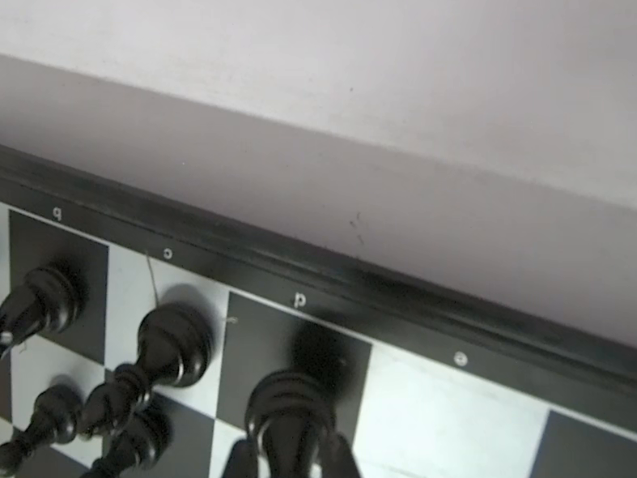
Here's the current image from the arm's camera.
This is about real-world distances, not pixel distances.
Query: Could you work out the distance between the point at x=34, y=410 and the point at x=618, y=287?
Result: ~155 mm
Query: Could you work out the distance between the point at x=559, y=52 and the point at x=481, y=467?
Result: ~83 mm
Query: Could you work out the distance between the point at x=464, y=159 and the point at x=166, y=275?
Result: ~76 mm
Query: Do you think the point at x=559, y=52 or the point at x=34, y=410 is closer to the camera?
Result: The point at x=559, y=52
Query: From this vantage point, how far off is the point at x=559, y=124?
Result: ~115 mm
